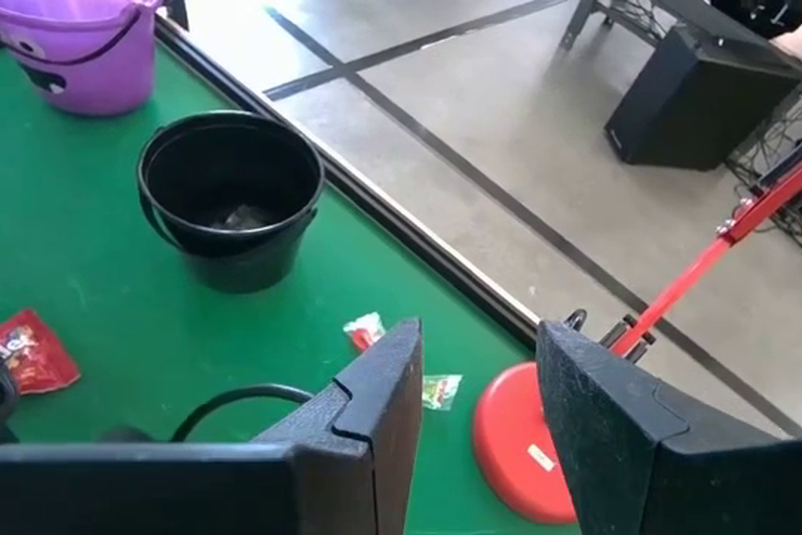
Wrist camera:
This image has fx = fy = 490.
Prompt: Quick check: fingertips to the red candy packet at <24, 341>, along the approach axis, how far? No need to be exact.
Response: Approximately 24 cm.

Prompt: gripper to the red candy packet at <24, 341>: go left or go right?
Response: For the red candy packet at <24, 341>, it's left.

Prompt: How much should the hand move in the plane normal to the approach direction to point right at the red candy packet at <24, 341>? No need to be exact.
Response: You'd move 35 cm left and 13 cm down.

